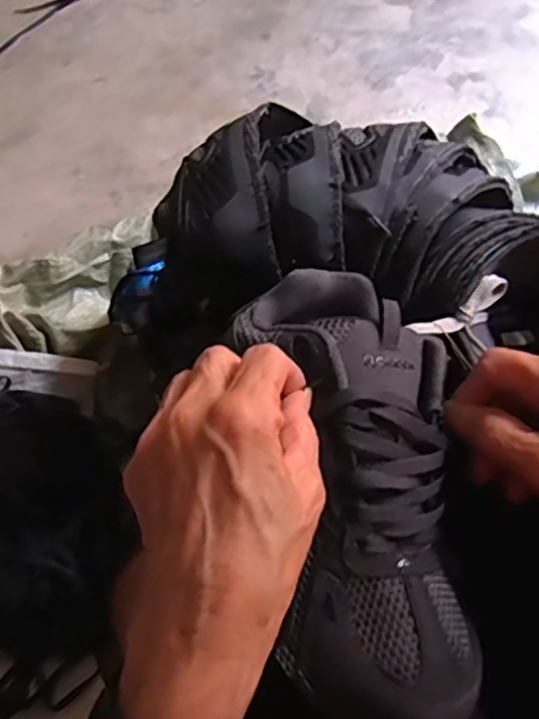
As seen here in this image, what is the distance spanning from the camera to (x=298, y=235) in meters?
0.46

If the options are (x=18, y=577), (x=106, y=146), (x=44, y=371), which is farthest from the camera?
(x=106, y=146)

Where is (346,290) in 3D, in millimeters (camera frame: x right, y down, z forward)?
(45, -41, 384)

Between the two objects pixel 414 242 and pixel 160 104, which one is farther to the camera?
pixel 160 104

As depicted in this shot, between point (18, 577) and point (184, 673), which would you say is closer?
point (184, 673)

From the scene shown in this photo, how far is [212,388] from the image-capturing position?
0.26 m

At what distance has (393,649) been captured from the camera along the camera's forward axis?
0.933 ft

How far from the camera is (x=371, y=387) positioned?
31.1cm

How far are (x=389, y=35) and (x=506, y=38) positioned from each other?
0.657 feet

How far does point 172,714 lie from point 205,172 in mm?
350

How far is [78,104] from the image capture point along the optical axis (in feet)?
3.31

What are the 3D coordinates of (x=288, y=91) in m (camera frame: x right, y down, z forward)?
(0.030, -0.422, 1.018)

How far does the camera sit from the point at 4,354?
74.3 centimetres

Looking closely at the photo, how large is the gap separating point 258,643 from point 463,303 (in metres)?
0.27

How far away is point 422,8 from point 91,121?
61.7 centimetres

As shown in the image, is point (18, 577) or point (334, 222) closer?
point (334, 222)

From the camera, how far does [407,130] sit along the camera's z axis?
1.615 ft

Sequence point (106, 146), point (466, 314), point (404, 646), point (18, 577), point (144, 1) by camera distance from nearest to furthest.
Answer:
point (404, 646) → point (466, 314) → point (18, 577) → point (106, 146) → point (144, 1)

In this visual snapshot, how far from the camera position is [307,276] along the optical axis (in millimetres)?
377

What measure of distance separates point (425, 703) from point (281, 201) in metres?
0.33

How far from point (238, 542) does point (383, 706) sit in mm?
116

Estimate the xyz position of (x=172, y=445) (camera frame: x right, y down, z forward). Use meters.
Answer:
(-0.037, 0.033, 0.243)

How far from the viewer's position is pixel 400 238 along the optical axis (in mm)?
471
